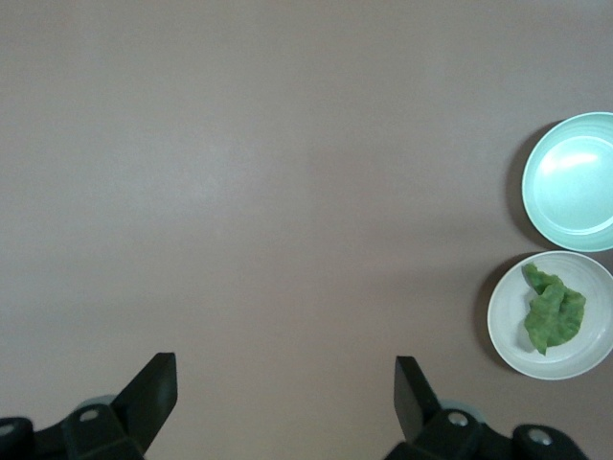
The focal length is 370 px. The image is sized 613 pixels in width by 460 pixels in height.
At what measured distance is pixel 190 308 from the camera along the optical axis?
0.594 m

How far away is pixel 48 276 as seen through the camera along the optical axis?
597 mm

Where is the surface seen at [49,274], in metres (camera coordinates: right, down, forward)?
(-0.422, 0.066, 0.597)

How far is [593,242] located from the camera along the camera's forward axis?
0.542 meters

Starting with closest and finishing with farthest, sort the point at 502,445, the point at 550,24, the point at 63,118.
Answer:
1. the point at 502,445
2. the point at 550,24
3. the point at 63,118

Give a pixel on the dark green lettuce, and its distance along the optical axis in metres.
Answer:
(553, 312), 0.539 metres

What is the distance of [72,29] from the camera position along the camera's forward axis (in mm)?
554

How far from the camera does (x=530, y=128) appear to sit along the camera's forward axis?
1.790 feet

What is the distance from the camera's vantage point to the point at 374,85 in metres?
0.547

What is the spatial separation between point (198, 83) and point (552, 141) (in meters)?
0.528

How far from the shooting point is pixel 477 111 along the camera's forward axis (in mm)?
546

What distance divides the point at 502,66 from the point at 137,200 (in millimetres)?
585

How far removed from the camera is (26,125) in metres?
0.572

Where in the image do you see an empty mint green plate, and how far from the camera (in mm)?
(573, 180), 545 mm

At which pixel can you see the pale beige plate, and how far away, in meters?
[508, 326], 0.571 meters

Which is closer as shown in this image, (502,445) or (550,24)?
(502,445)

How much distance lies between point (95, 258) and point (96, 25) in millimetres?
355

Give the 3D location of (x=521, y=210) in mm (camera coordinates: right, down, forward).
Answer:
(321, -36, 559)

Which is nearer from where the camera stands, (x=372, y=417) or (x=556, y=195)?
(x=556, y=195)

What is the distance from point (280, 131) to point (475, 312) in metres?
0.412
